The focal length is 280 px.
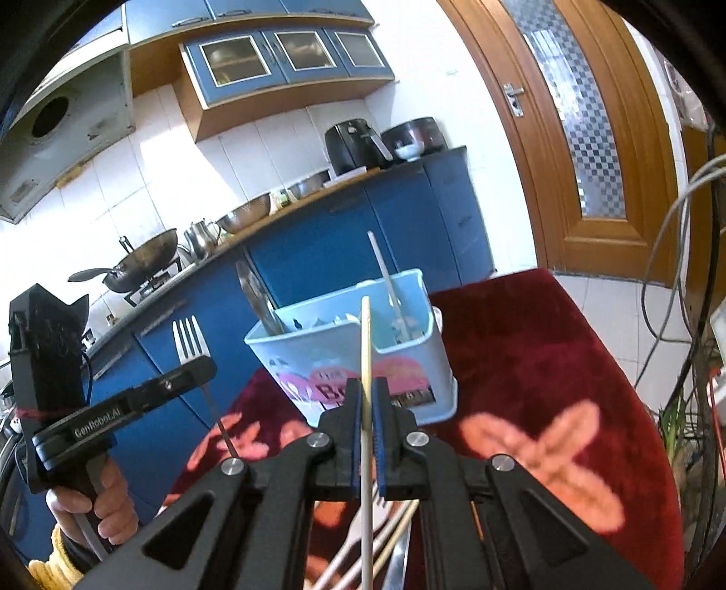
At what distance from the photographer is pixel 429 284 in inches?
47.37

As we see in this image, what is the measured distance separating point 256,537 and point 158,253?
906 millimetres

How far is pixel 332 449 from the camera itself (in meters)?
0.076

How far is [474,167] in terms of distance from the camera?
4.267 feet

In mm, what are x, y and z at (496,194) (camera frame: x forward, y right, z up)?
(1310, 731, 668)

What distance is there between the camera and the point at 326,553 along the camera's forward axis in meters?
0.171

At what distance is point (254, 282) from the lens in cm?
31.4

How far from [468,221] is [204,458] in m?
1.490

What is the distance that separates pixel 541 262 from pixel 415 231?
0.830 metres

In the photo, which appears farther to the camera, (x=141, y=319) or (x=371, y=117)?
(x=371, y=117)

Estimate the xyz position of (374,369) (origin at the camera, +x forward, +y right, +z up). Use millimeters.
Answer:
(246, 9, -48)

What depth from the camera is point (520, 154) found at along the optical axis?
105.6 centimetres

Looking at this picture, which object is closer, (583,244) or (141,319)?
(141,319)

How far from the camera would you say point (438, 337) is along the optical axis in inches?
9.77

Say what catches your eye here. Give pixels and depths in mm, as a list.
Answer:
- chopstick (365,345): 137 mm

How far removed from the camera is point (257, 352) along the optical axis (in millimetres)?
286

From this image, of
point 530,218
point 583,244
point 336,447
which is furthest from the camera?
point 530,218

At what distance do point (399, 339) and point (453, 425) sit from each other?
10.6 centimetres
